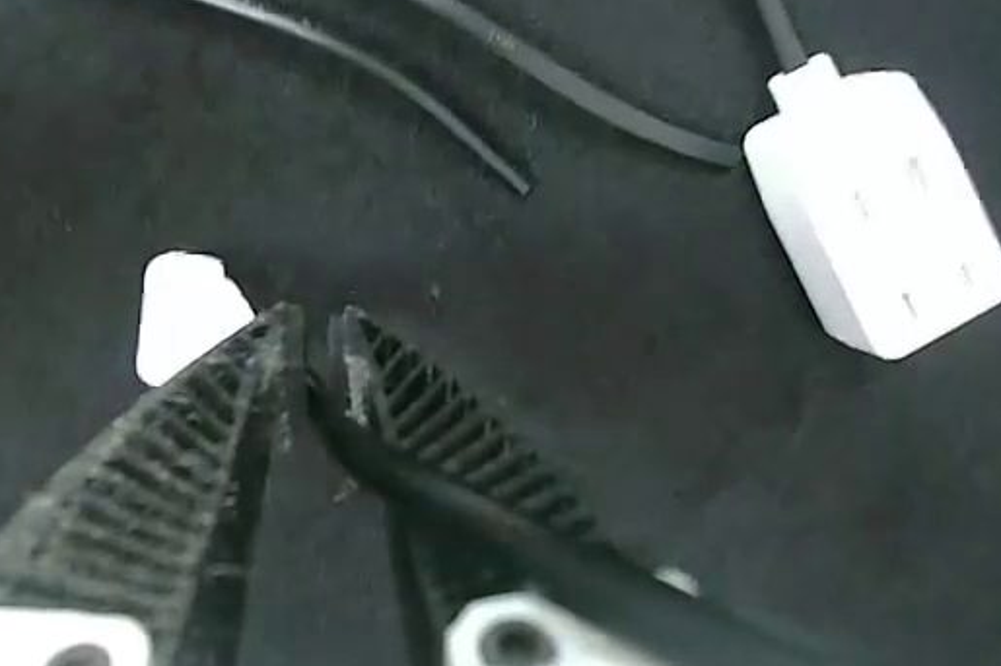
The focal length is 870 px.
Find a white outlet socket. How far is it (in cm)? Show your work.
Position in the image: (885, 233)
Edge pixels: (803, 64), (940, 339)
Span in pixels = √((940 − 803)² + (339 − 64)²) = 307 px
Actual span ≈ 5.7 cm
Distance = focal length × actual span / span in pixels = 870 × 5.7 / 307 = 16.2 cm
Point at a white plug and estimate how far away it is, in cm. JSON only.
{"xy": [185, 319], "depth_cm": 16.8}
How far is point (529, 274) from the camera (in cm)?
17.5
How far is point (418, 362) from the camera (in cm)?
12.5
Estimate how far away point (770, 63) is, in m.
0.170
